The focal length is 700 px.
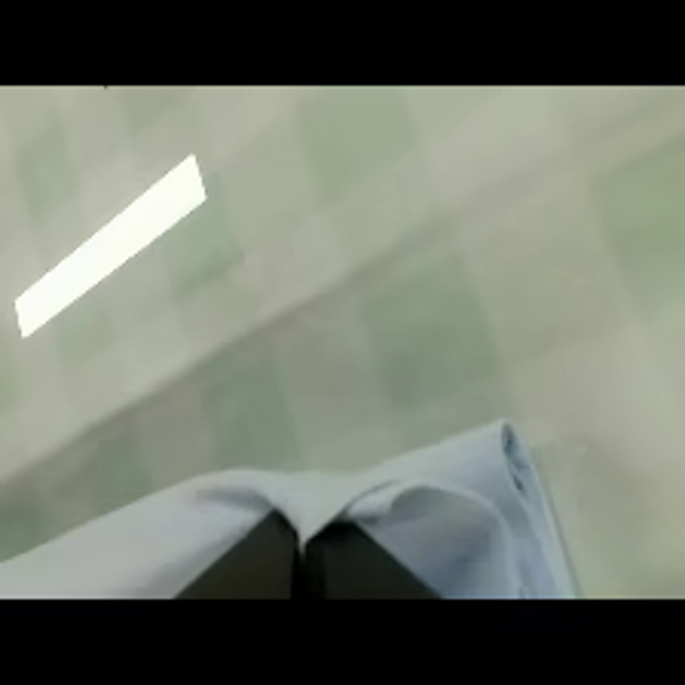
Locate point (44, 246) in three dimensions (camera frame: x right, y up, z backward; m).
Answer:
(-0.122, 0.065, -0.339)

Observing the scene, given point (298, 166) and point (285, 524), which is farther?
point (298, 166)

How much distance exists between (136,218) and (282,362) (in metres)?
0.100

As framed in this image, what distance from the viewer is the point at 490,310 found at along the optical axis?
0.208m

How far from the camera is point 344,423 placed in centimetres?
23.8

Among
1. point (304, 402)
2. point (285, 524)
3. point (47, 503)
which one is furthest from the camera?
point (47, 503)

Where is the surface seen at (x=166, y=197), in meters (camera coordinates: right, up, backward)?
(-0.054, 0.076, -0.289)

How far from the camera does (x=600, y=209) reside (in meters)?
0.191

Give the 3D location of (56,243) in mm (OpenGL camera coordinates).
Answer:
(-115, 66, -334)

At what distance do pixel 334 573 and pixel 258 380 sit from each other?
126 mm

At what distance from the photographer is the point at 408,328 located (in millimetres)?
225

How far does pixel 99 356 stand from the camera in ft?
1.038

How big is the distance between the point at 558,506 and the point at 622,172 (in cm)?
9.2

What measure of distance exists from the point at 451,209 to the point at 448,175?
11 millimetres

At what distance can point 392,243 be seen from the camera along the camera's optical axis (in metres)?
0.228

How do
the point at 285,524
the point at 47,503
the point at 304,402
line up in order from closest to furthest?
1. the point at 285,524
2. the point at 304,402
3. the point at 47,503

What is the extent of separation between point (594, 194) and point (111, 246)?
200mm

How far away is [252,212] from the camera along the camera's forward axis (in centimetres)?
26.4

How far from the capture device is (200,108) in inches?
11.09

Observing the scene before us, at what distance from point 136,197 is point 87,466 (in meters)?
0.122

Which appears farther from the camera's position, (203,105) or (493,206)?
(203,105)

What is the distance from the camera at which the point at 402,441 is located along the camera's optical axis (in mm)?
225
